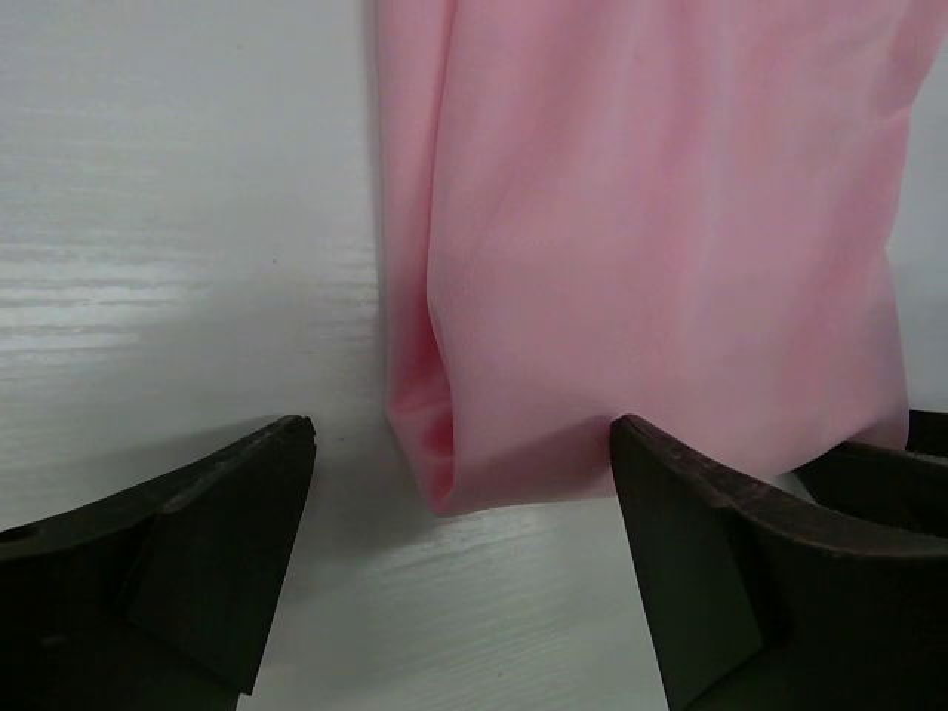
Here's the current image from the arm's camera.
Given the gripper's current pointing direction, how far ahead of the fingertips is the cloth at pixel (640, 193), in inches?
2.6 inches
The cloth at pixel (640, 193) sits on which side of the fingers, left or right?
right
